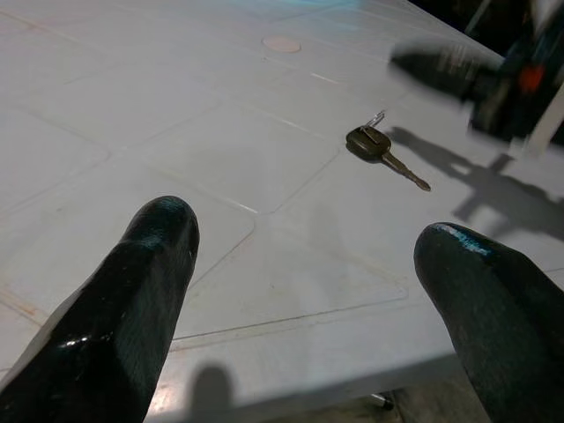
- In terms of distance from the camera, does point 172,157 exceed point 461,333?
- Yes
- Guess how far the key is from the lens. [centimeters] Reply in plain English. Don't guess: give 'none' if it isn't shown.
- 28.2cm.
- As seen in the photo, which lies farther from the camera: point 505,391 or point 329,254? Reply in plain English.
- Point 329,254.
